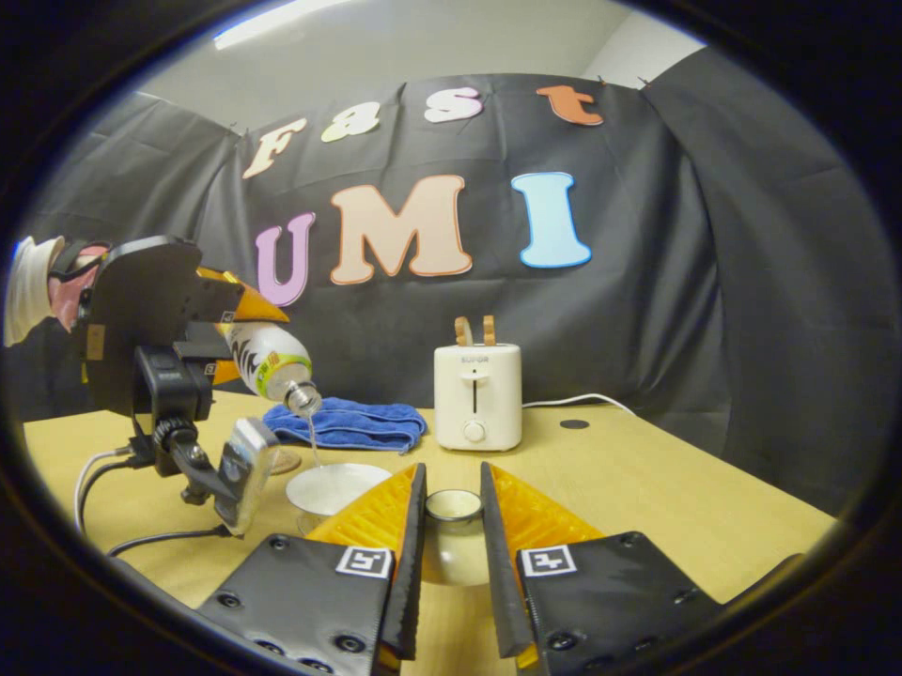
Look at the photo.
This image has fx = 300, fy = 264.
(1) The folded blue cloth located at [348, 423] is staying where it is; to get the lid there, must it go farther from the camera or closer to it? Answer in JSON.
Solution: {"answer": "farther"}
(2) If a person carried the lid to the white toaster, would they be moving it farther from the camera or closer to the camera? Answer in JSON.
Solution: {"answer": "farther"}
(3) Does the white toaster measure under 8 centimeters across? Answer in JSON.
Solution: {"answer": false}
